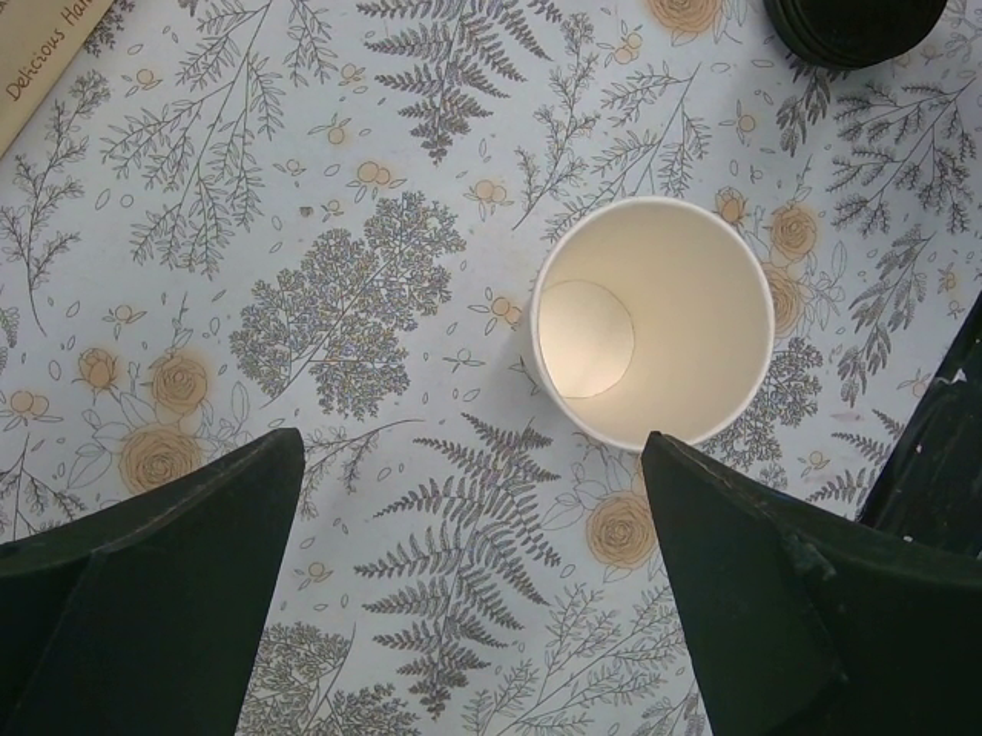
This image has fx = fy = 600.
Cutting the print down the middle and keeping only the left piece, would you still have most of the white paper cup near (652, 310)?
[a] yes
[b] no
[b] no
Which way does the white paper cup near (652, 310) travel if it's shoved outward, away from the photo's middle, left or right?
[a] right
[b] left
[a] right
